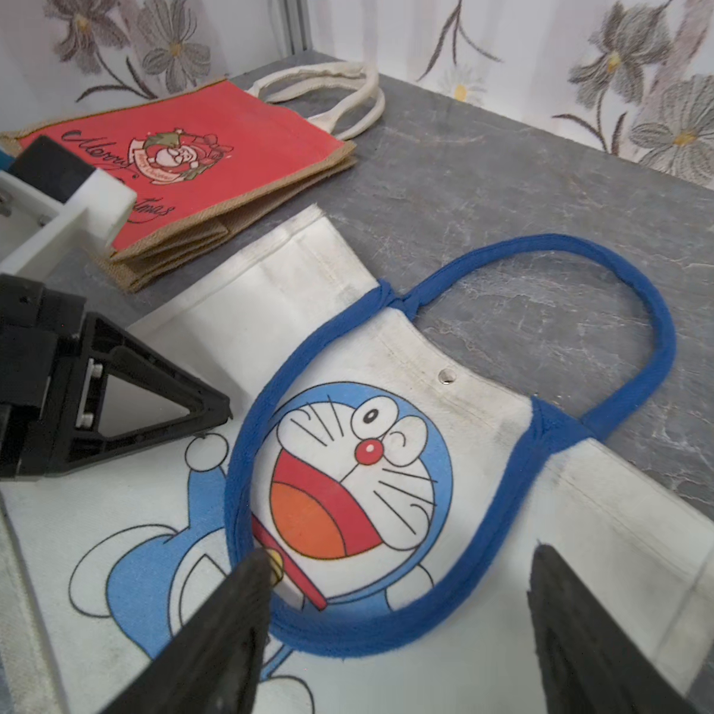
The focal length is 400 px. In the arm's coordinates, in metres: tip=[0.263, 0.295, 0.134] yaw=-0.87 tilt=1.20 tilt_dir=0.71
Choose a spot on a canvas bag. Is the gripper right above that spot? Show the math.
Canvas bag: at (104, 546)
Going straight down, the gripper lands at: (397, 650)
Gap right in the picture ≈ -0.151 m
Gap up in the picture ≈ 0.040 m
Picture right, in the arm's axes = (cos(yaw), sin(yaw)) = (cos(-0.87), sin(-0.87)) = (0.645, -0.764)
Picture up, in the arm's axes = (-sin(yaw), cos(yaw)) = (0.764, 0.645)
Move = gap right * picture right + gap up * picture up = -0.151 * (0.645, -0.764) + 0.040 * (0.764, 0.645) = (-0.067, 0.141) m
Target = tip + move = (0.263, 0.295) + (-0.067, 0.141) = (0.196, 0.436) m
Length of the move = sqrt((-0.067)^2 + 0.141^2) = 0.156 m
Lined up (within 0.02 m)? 0.156 >= 0.02, so no
